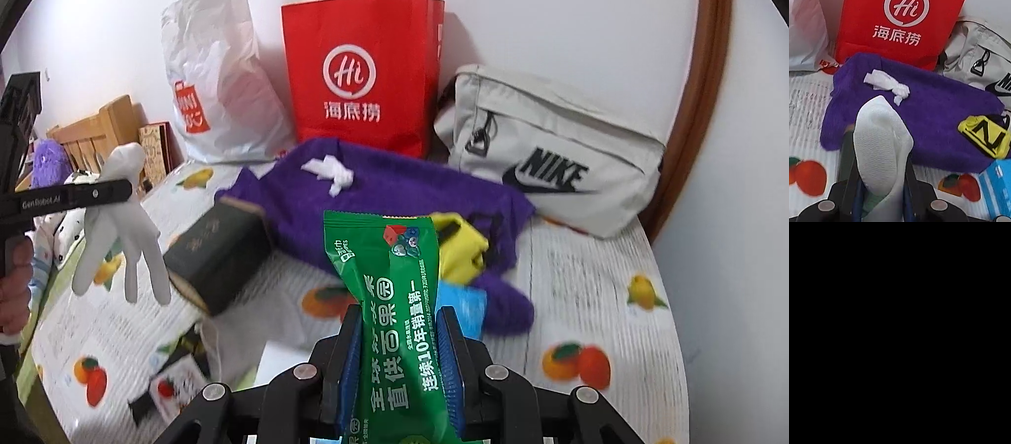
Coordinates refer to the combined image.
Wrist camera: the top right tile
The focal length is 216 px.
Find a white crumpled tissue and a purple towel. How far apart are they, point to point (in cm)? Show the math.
White crumpled tissue: pixel (888, 84), depth ≈ 40.6 cm
Purple towel: pixel (912, 112), depth ≈ 39.5 cm
Gap across the image ≈ 6.9 cm
Depth gap = 40.6 − 39.5 = 1.1 cm
Total distance = √(gap across the image² + depth gap²) = √(6.9² + 1.1²) = 7.0 cm
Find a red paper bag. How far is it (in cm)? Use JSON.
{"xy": [906, 6], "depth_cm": 36.4}
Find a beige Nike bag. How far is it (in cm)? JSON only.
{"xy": [1000, 66], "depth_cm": 44.0}
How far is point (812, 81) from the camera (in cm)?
38.2
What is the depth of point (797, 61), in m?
0.353
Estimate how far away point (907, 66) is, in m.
0.442
